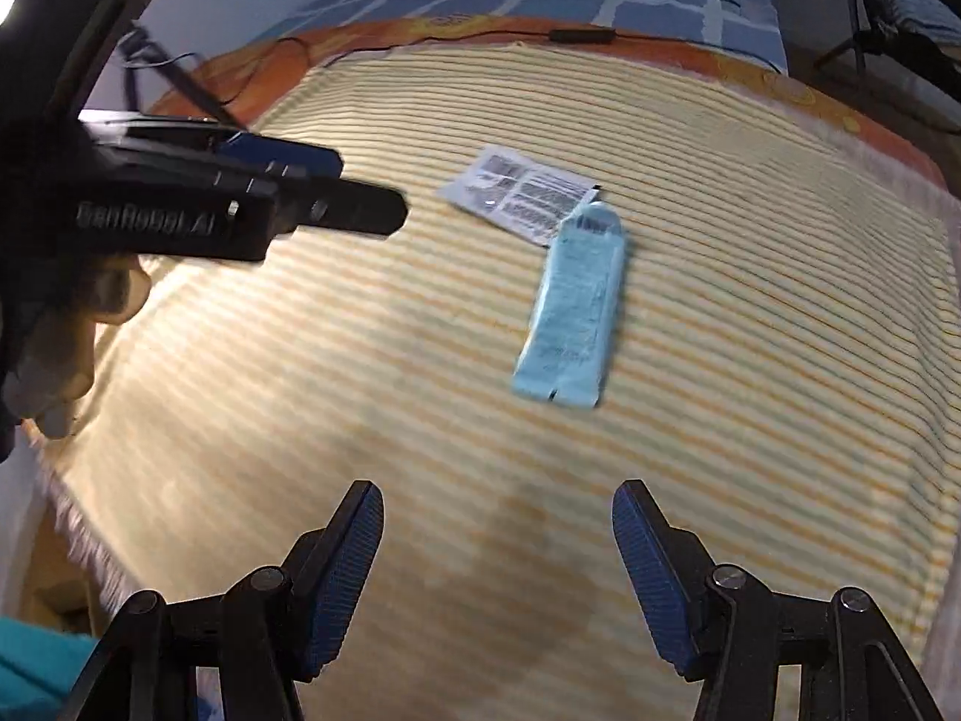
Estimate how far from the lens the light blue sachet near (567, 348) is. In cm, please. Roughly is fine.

Approximately 20 cm.

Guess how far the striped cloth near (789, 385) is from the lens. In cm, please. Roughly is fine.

18 cm.

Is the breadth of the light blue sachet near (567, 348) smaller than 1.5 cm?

no

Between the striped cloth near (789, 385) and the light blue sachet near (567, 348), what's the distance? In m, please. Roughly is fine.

0.11 m or so.

